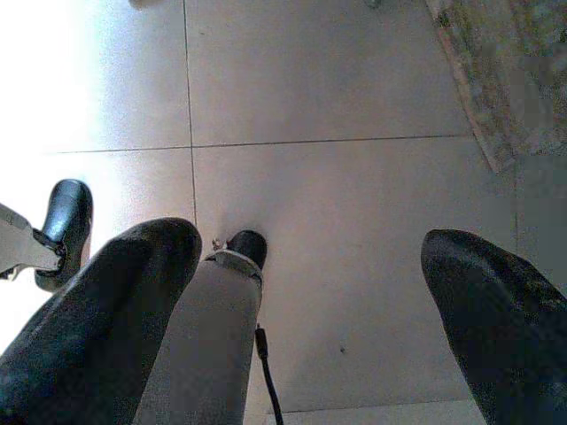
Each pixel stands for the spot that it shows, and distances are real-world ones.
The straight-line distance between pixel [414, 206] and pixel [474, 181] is one hundred seventeen millimetres.
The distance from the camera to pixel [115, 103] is five hundred ninety-six millimetres.
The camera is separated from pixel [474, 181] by six hundred thirty millimetres.
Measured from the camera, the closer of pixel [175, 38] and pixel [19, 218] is pixel [19, 218].
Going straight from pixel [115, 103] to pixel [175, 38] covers one hundred forty-seven millimetres.
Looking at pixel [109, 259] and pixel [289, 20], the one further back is pixel [289, 20].
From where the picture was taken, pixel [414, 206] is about six hundred twenty-six millimetres away.
